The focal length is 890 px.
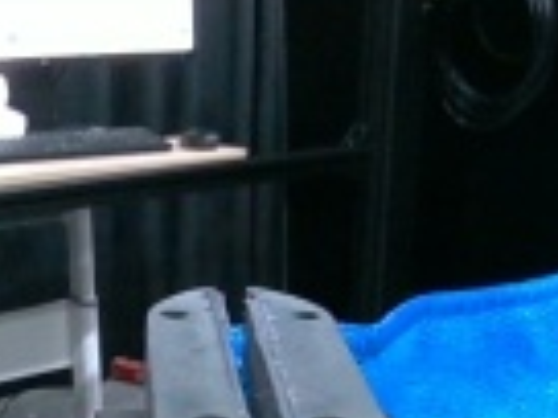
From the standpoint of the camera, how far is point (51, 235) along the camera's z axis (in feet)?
7.27

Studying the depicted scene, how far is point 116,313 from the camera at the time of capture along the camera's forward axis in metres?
2.43

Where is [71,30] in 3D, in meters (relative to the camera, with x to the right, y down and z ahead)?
(-0.399, -0.340, 1.712)

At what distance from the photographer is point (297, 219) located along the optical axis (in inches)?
62.11

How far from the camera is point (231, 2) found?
238.8cm

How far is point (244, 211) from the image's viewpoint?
2681 mm

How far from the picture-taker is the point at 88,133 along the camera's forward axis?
1536mm

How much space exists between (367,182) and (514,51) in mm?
305

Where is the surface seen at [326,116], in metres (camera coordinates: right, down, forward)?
(0.074, -0.154, 1.585)

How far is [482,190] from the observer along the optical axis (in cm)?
155.8

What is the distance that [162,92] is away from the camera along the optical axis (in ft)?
7.55

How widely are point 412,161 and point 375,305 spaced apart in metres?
0.26

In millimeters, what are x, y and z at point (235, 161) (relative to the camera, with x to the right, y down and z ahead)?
(-69, -69, 1364)

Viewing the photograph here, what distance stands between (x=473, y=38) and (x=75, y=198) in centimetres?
74.6

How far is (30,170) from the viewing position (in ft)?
4.21
